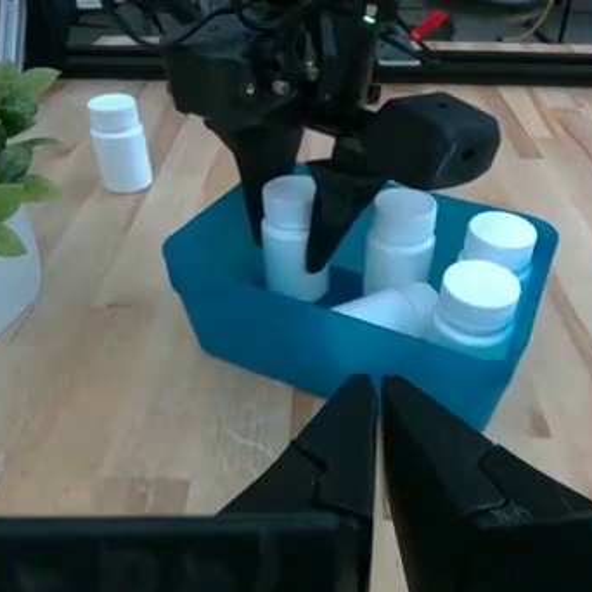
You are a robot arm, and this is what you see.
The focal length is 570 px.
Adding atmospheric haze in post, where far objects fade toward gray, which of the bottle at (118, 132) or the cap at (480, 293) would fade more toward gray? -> The bottle.
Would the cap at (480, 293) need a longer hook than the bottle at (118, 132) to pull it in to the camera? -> No.
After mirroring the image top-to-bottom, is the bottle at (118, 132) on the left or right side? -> Left.
